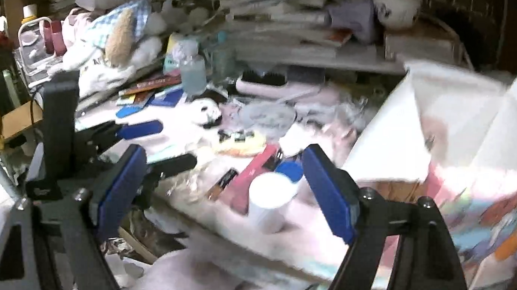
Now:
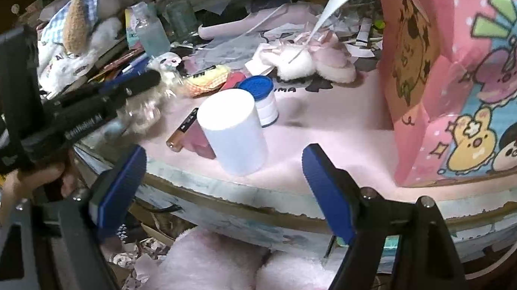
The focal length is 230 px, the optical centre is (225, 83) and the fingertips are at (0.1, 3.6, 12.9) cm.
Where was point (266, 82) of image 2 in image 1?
[298, 168]
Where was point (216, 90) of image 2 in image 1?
[252, 157]
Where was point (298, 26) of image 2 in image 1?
[324, 108]
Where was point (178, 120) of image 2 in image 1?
[215, 173]
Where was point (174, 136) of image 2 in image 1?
[213, 190]
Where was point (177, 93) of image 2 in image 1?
[216, 148]
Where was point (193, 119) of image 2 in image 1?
[230, 179]
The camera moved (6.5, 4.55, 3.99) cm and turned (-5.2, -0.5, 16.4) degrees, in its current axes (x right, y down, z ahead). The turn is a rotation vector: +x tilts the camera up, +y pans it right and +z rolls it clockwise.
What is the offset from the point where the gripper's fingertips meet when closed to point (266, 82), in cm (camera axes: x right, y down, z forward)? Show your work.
In image 1: (298, 168)
Lens distortion: too large to triangulate
Depth by eye ≈ 18.7 cm
Right of the camera = (x - centre x) · depth / focal length = (266 - 225) · 18.7 / 230 = 3.3 cm
Down from the camera = (y - centre y) · depth / focal length = (82 - 83) · 18.7 / 230 = -0.1 cm
Offset = (right, down, depth) - fingertips = (3.3, -0.1, 18.7) - (0.1, 3.6, 12.9) = (3.2, -3.7, 5.8) cm
If I closed now, would that point be between the fingertips? no
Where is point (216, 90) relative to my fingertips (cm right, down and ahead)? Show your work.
In image 1: (252, 157)
Lens distortion: small
Without the rotation = (252, 157) rotated by (5.2, 0.5, -16.4) degrees = (270, 124)
Shift in x = 270 - 216 = 54 px
Pixels from centre = 270 - 225 = 45 px
Depth = (focal length · move right - pixels from centre · move ahead) / shift = (230 · 6.5 - 45 · 3.99) / 54 = (1495 - 179.55) / 54 = 1315.45 / 54 = 24.4 cm
Right of the camera = (x - centre x) · depth / focal length = (216 - 225) · 24.4 / 230 = -1.0 cm
Down from the camera = (y - centre y) · depth / focal length = (90 - 83) · 24.4 / 230 = 0.7 cm
Offset = (right, down, depth) - fingertips = (-1.0, 0.7, 24.4) - (0.1, 3.6, 12.9) = (-1.1, -2.9, 11.5) cm
If I closed now, would that point be between the fingertips? no
